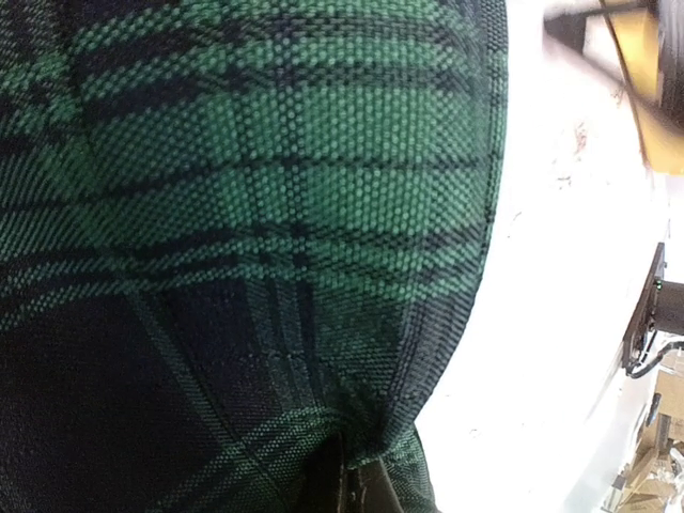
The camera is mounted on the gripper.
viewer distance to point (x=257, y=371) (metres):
0.083
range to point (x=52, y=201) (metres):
0.056
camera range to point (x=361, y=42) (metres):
0.062
